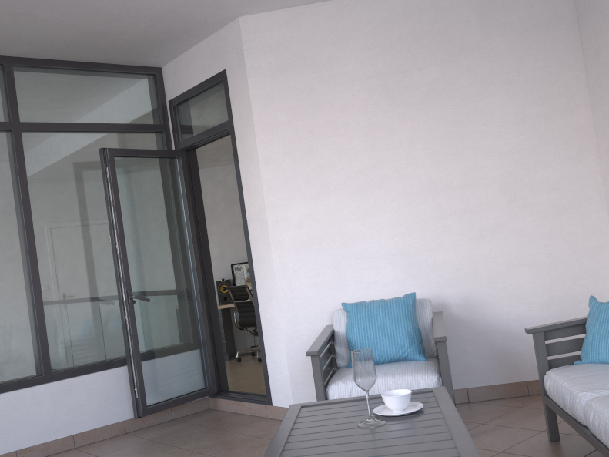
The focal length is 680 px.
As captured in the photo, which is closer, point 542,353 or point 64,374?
point 542,353

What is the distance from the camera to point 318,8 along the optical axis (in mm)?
4829

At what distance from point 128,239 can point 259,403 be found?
158 centimetres

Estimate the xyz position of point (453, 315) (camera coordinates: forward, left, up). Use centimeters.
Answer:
(468, -102, -60)

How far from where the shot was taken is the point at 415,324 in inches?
168

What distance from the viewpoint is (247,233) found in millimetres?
5025

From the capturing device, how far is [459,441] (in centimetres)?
223

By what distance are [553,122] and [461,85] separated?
67 centimetres

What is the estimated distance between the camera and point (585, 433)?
2.89 m

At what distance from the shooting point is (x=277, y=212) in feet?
15.8

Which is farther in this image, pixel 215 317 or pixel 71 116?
pixel 215 317

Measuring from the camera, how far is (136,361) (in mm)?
5004

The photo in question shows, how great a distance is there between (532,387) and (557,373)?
1313mm

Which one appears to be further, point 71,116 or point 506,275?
point 71,116

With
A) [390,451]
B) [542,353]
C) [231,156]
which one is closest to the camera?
[390,451]

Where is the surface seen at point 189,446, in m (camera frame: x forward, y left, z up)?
(4.52, 0.76, -1.45)

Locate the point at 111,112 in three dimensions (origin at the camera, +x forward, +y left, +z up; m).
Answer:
(5.49, 1.55, 0.93)

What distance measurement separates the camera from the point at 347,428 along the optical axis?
2598mm

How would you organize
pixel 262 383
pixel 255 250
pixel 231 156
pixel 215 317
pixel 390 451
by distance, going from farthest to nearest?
pixel 231 156, pixel 262 383, pixel 215 317, pixel 255 250, pixel 390 451

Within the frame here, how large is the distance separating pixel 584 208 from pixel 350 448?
9.82 feet

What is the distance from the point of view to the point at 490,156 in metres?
4.68

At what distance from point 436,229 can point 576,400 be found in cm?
190

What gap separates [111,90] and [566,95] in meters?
3.45
